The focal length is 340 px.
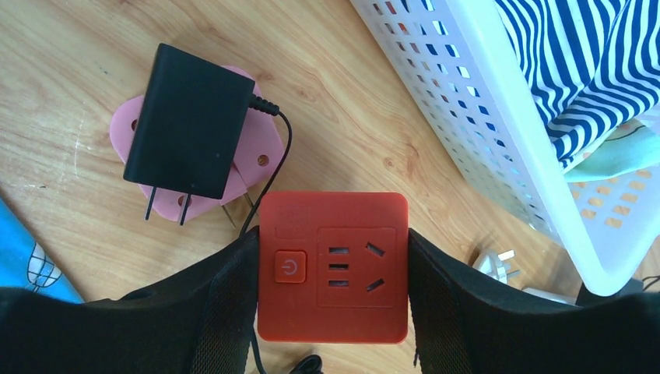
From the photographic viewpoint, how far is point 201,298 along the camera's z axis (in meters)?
0.077

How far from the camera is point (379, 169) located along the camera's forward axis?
0.220 meters

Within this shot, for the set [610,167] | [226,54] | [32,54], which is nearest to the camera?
[32,54]

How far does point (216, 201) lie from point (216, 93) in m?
0.055

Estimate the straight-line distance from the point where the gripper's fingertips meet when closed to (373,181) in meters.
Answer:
0.079

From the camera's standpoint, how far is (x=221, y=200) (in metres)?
0.158

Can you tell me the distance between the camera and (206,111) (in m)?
0.121

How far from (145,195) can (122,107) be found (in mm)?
36

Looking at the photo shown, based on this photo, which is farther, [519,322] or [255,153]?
[255,153]

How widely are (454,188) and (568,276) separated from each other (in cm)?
25.5

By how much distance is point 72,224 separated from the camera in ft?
0.467

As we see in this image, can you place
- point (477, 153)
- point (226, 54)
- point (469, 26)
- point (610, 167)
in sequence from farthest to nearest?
point (610, 167)
point (477, 153)
point (226, 54)
point (469, 26)

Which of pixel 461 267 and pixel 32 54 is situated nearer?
pixel 461 267

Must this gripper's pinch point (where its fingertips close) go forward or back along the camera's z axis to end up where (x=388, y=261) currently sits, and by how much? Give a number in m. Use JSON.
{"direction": "back", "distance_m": 0.021}

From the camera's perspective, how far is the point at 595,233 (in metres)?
0.205

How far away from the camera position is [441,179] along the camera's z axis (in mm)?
252

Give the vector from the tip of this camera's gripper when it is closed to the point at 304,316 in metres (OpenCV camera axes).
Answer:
(-0.011, 0.030, -0.020)

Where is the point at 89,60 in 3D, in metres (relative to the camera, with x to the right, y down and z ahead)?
(-0.099, -0.052, 0.133)

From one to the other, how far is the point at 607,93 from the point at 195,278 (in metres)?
0.270

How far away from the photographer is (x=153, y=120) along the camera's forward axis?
0.113 metres

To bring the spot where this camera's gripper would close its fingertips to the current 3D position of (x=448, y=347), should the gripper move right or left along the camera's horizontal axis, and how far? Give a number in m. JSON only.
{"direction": "right", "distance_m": 0.030}

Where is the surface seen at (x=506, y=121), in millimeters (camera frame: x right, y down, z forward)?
(58, -24, 113)

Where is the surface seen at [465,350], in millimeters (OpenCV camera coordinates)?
(29, 36, 76)

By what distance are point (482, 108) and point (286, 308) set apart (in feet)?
0.380

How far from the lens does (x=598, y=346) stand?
4.2cm

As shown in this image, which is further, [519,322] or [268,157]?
[268,157]

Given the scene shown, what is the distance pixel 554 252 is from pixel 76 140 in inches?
16.82
